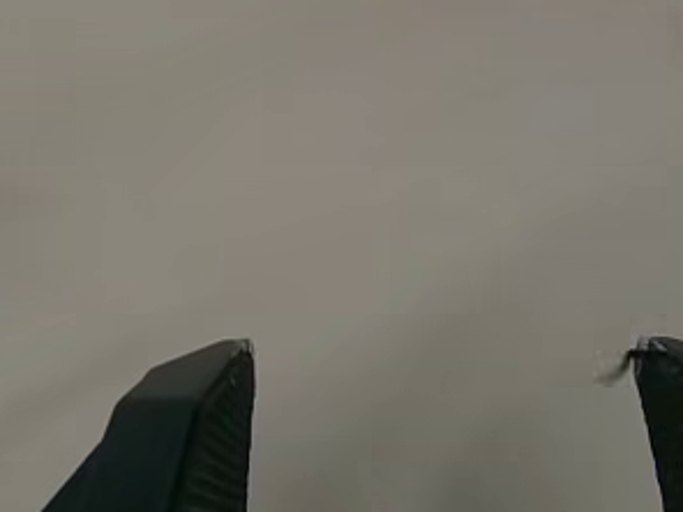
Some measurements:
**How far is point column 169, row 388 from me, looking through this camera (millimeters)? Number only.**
81

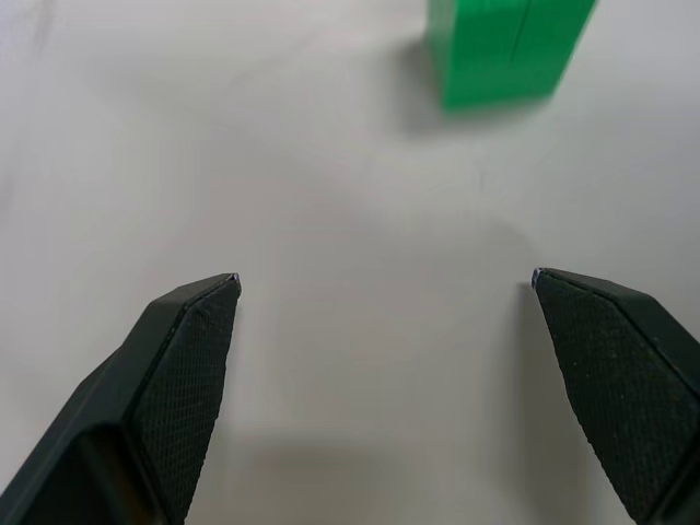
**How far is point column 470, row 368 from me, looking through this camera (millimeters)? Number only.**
98

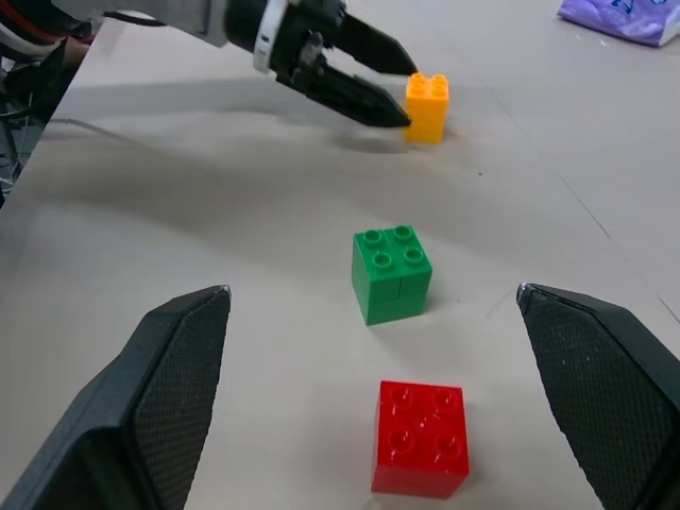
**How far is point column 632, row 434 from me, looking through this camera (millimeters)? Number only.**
64

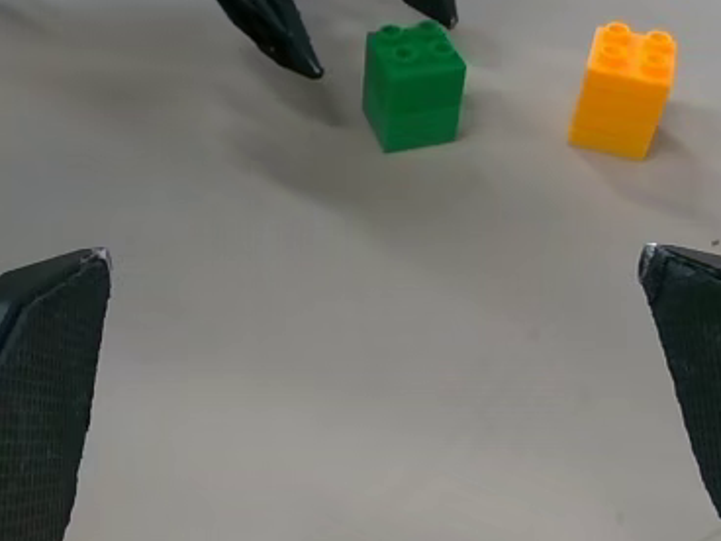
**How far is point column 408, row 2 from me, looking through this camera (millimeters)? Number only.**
364

